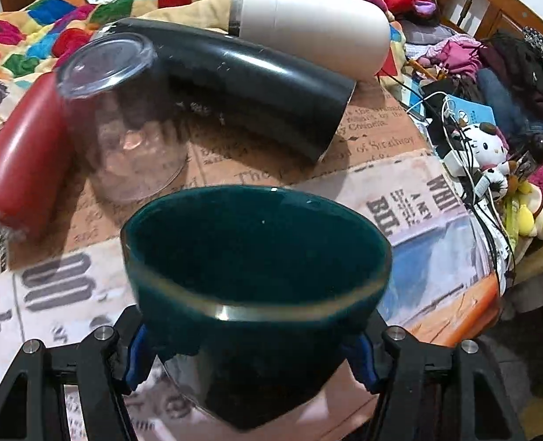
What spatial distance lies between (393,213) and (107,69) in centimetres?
19.5

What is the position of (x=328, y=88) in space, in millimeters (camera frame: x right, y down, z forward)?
(33, -73, 136)

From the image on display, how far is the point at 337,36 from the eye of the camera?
0.177 metres

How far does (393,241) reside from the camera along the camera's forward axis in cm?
17.2

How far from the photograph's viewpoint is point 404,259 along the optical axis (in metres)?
0.168

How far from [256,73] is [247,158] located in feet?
0.197

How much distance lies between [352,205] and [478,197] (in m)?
0.447

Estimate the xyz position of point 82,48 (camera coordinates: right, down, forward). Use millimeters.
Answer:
(-100, -93, 97)

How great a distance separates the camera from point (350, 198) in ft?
0.592

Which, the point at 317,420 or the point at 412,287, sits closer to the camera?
the point at 317,420

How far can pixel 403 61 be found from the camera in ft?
1.728

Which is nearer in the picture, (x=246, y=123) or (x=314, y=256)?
(x=314, y=256)

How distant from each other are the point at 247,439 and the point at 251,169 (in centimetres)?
16.6

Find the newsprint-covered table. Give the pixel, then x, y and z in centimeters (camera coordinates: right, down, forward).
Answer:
[418, 208], at (11.4, -0.8, 18.8)

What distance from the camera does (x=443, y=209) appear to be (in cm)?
19.2

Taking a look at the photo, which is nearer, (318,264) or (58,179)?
(318,264)

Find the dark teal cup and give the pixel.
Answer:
[257,261]

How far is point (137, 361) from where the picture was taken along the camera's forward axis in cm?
6.6

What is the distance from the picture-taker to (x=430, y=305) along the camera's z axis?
157mm
